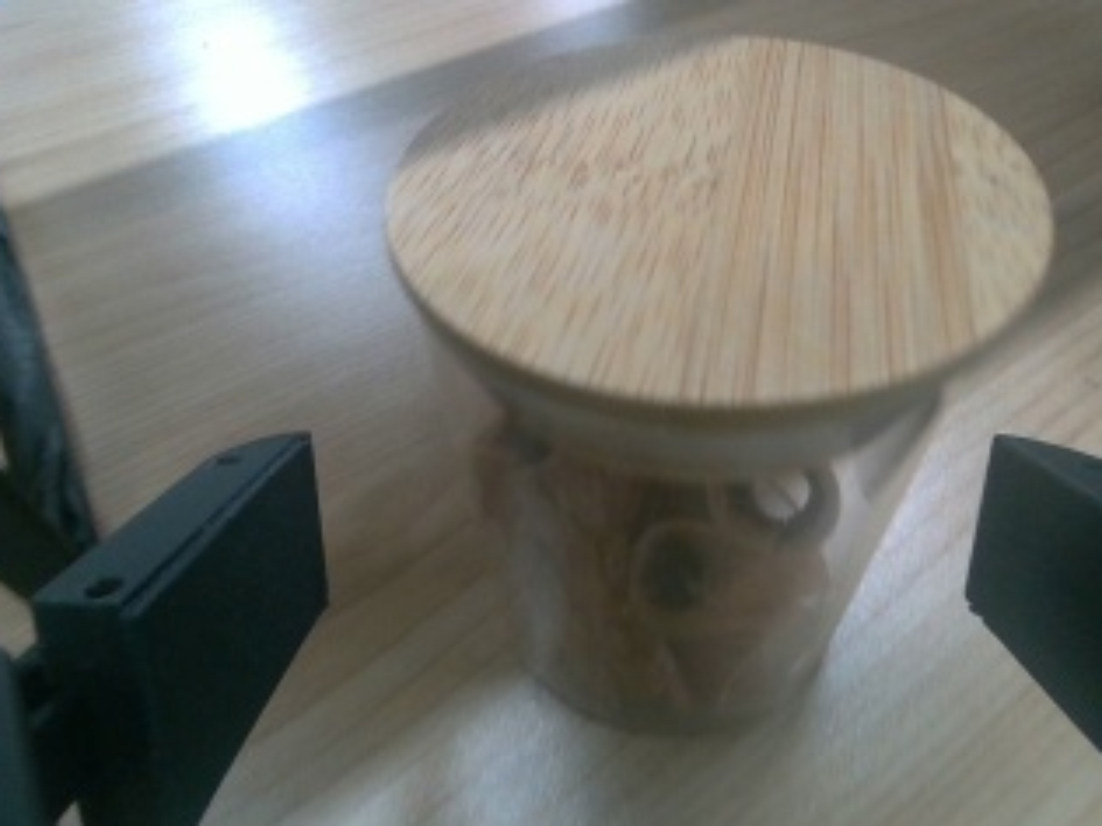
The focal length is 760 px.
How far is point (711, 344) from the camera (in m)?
0.062
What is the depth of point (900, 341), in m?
0.062
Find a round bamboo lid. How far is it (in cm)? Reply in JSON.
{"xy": [722, 222], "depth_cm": 7.3}
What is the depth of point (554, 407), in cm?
6.6
